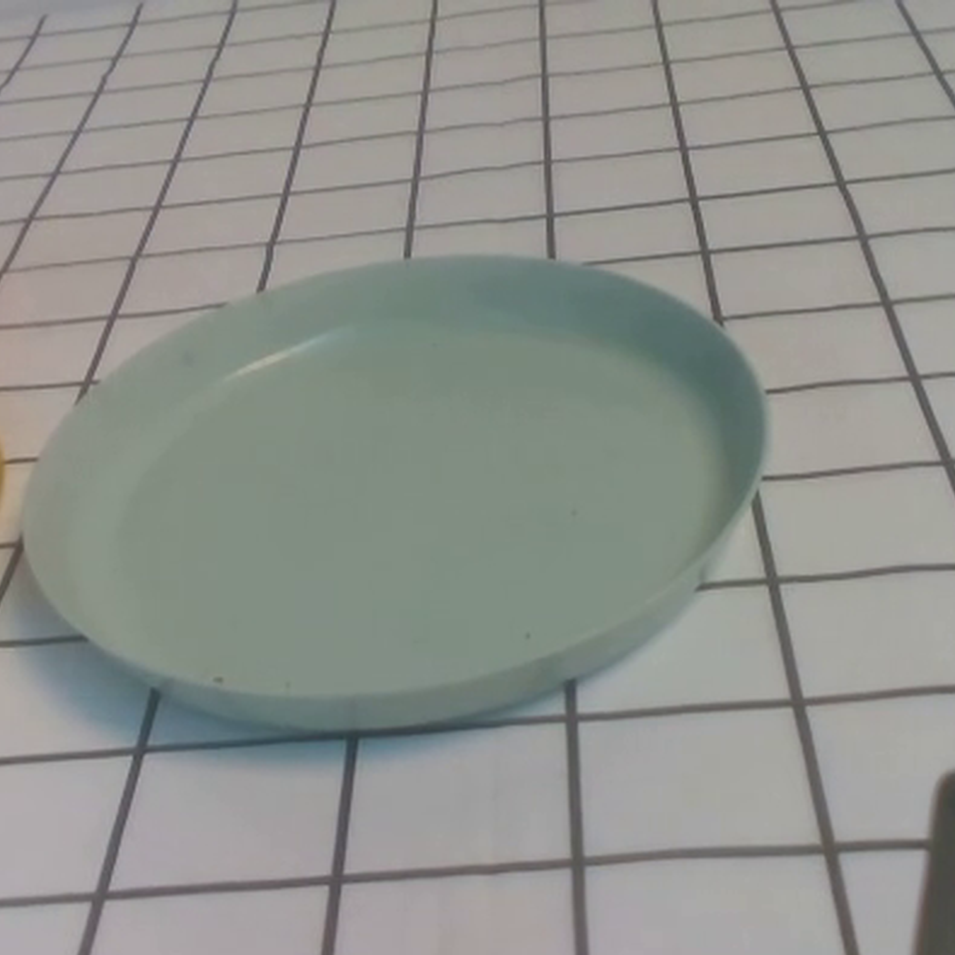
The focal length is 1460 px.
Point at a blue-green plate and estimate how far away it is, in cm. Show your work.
Position in the image: (395, 484)
Opposite edges: (28, 562), (768, 427)
Span in the image = sqrt((768 - 28)^2 + (562 - 427)^2) = 752 px
True span ≈ 18.7 cm
Depth = focal length * true span / span in the image = 1460 * 18.7 / 752 = 36.3 cm
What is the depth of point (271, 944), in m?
0.286
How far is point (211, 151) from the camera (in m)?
0.579
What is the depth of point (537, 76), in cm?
59.4
